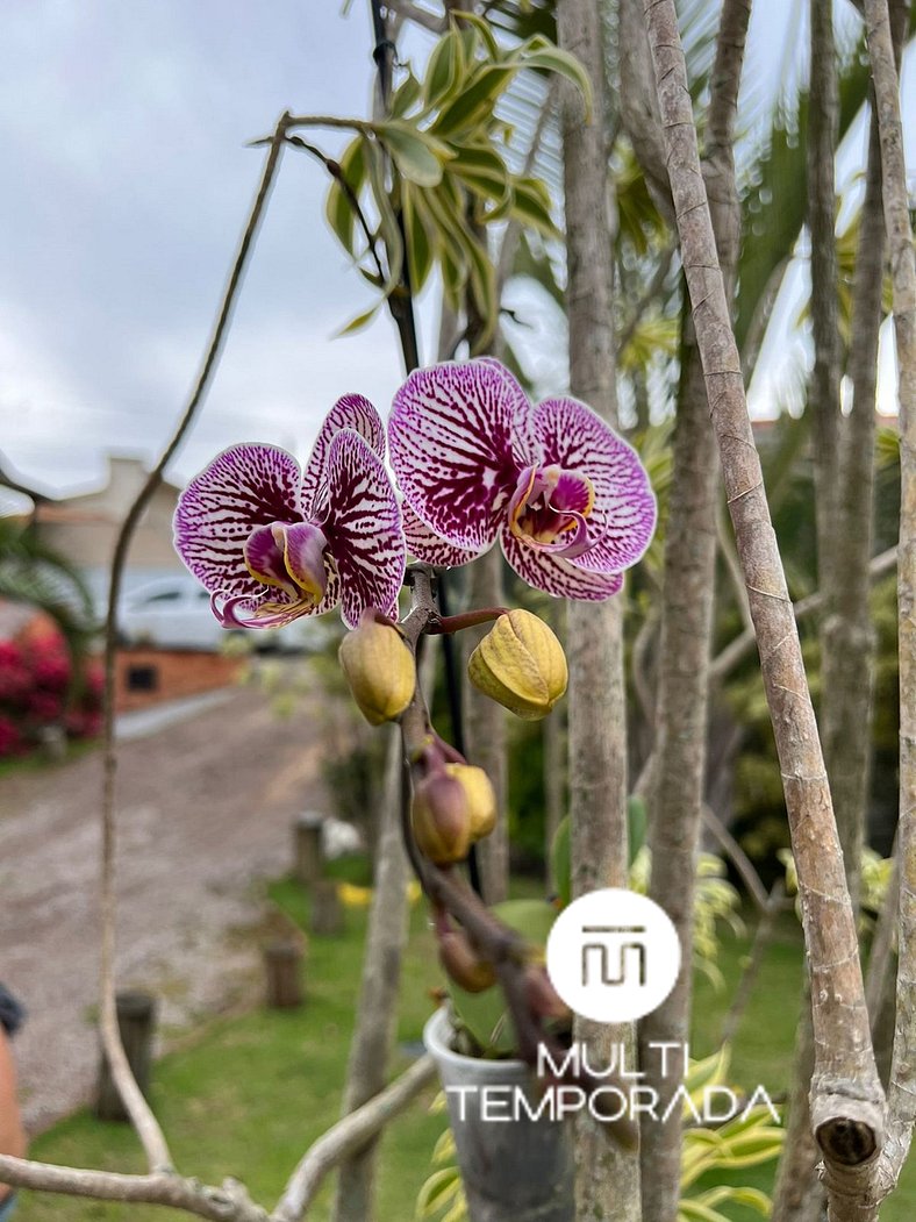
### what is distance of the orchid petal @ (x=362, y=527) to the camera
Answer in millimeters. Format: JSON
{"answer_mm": 410}

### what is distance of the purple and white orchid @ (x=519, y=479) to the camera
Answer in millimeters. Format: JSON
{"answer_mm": 445}

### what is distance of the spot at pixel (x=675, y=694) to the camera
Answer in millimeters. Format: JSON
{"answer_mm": 623}

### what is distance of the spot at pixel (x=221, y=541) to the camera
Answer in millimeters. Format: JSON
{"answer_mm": 452}

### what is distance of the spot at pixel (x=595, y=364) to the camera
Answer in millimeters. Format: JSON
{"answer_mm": 615}

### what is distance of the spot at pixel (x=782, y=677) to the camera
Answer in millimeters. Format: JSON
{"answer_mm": 418}

